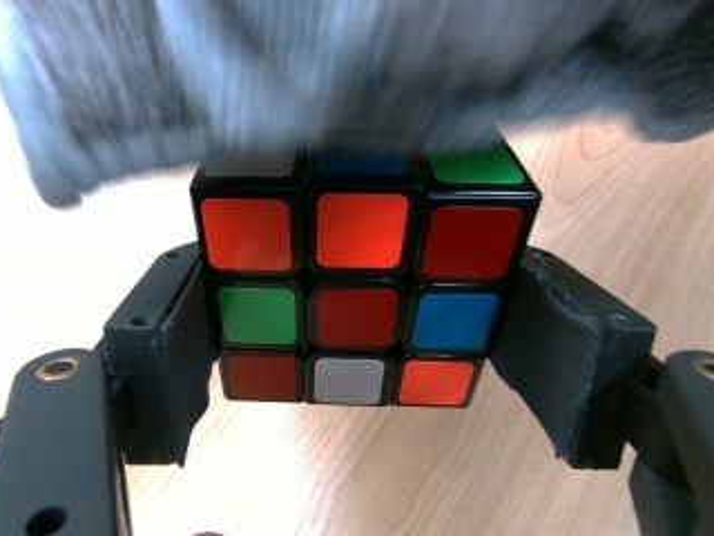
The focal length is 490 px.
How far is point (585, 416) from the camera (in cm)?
7.0
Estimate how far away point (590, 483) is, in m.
0.146
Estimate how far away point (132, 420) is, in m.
0.075
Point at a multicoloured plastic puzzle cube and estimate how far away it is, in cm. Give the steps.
Position in the image: (355, 291)
Edges: (205, 282), (513, 275)
Apparent size = √((513 - 205)² + (282 - 275)²) = 308 px
Real size ≈ 5.5 cm
Distance = focal length × real size / apparent size = 490 × 5.5 / 308 = 8.8 cm
